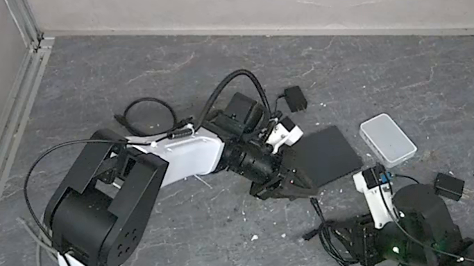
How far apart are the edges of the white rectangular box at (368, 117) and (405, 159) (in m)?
0.110
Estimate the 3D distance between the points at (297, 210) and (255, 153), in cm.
17.8
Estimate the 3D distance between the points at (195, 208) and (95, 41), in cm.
50.9
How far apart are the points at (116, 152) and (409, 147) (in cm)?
63.6
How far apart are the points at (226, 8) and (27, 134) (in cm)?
52.0
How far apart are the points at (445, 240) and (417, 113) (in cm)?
44.0
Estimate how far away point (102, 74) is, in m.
1.156
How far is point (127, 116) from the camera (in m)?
1.067
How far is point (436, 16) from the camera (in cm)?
124.0
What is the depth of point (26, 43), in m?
1.259
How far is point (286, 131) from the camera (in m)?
0.908
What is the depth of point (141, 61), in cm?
117.9
